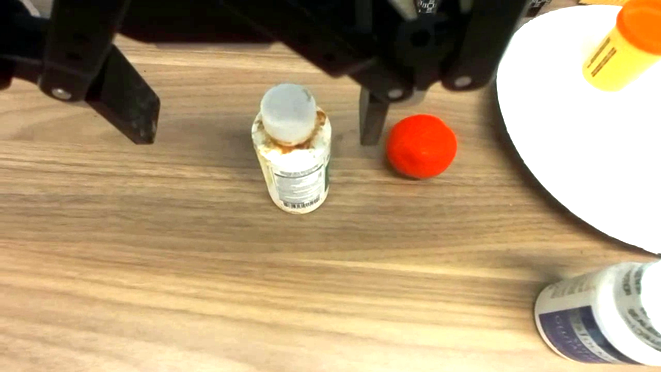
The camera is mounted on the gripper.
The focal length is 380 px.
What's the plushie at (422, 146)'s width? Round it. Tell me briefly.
About 4cm.
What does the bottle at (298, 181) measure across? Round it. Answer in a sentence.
It's about 4cm across.
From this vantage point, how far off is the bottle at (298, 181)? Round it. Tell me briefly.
Roughly 21cm from the viewpoint.
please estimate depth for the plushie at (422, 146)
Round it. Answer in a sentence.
I'd estimate 23cm.
